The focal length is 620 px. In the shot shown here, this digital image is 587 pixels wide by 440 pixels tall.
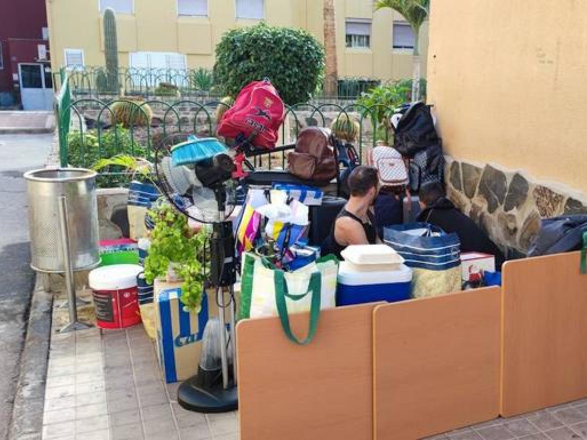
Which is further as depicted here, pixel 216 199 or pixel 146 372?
pixel 146 372

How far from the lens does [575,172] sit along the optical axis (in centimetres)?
423

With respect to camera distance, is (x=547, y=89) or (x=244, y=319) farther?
(x=547, y=89)

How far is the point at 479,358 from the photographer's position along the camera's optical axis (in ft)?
10.5

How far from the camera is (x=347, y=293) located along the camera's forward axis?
3135 mm

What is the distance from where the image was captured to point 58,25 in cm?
2250

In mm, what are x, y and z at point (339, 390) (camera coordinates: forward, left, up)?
(2939, -219, -806)

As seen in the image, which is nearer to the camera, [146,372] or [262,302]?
[262,302]

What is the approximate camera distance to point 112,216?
5.60 m

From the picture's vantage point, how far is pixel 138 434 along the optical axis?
10.5ft

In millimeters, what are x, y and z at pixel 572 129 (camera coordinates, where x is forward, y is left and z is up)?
(4232, -1888, 613)

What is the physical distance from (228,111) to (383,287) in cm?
263

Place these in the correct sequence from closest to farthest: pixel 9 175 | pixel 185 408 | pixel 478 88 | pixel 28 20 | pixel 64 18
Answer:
1. pixel 185 408
2. pixel 478 88
3. pixel 9 175
4. pixel 64 18
5. pixel 28 20

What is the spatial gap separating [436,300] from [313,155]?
237cm

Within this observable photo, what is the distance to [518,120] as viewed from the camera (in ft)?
15.7

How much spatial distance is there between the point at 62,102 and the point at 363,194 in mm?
2763

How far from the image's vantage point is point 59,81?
2121 centimetres

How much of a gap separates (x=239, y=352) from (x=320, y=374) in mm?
423

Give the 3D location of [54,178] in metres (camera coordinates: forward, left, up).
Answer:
(4.43, 1.73, 0.30)

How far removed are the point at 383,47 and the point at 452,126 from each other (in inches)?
882

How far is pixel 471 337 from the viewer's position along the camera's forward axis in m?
3.15

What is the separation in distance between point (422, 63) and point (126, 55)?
12.4 m

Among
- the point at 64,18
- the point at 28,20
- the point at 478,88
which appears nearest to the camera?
the point at 478,88
